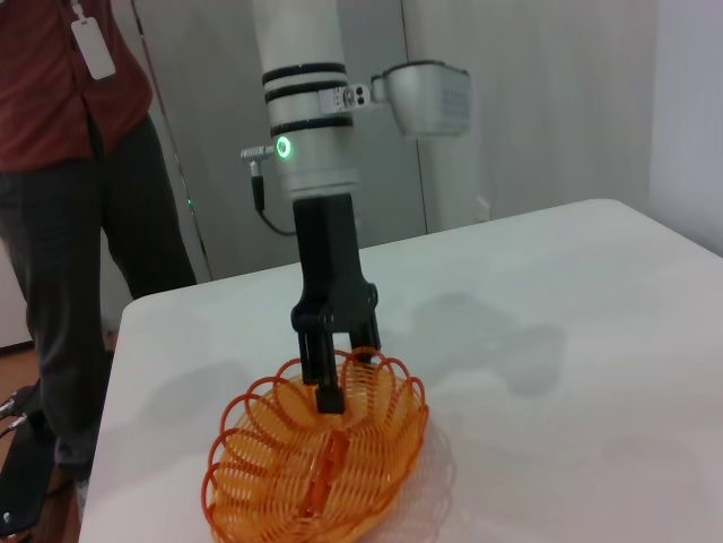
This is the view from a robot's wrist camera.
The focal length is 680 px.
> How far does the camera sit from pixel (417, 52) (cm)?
164.3 cm.
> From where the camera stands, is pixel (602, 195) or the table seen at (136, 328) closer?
The table seen at (136, 328).
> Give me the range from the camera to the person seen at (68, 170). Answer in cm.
114.7 cm.
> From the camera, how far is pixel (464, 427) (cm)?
50.8 cm.
